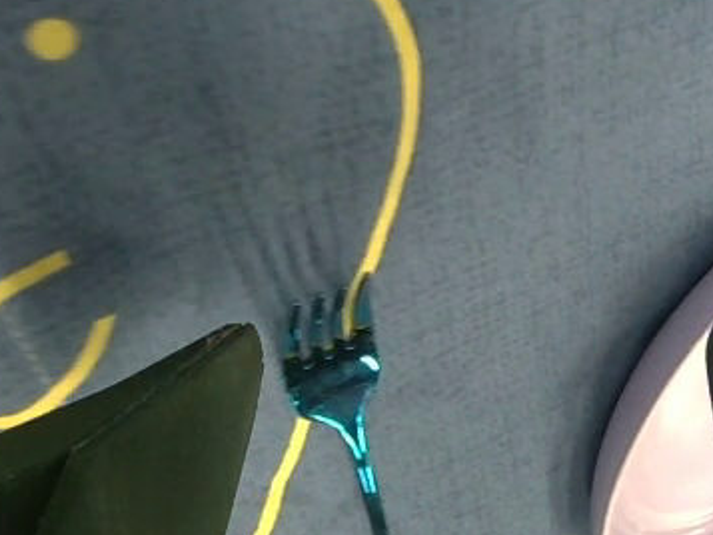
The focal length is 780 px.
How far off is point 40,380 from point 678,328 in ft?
0.547

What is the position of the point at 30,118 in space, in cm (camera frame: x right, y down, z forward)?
(-5.2, -2.4, 13.4)

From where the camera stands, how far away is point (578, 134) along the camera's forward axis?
0.605 feet

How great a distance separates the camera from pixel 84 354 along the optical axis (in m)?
0.161

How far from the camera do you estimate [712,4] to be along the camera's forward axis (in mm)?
180

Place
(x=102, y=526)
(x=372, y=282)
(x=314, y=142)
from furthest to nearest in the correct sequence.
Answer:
(x=372, y=282) > (x=314, y=142) > (x=102, y=526)

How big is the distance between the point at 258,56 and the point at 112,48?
2.4 cm

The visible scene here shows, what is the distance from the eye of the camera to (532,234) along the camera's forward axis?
19.6 cm

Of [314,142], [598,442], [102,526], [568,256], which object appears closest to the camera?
[102,526]

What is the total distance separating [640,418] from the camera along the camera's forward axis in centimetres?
22.3

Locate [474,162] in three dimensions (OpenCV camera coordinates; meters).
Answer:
(0.027, -0.024, 0.176)

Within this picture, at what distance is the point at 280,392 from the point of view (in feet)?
0.616

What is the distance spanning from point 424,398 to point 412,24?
102 mm

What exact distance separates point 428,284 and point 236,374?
0.207ft

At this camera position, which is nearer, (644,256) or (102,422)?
(102,422)

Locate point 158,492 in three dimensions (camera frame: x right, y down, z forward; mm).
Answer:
(-26, 30, 110)

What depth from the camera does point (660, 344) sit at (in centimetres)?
22.7

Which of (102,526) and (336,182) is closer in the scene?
(102,526)

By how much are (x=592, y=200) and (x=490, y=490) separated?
101 mm

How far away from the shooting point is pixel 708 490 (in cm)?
31.1

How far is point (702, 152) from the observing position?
0.206 metres

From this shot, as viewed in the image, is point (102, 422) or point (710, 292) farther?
point (710, 292)

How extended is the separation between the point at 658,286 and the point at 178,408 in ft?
0.530
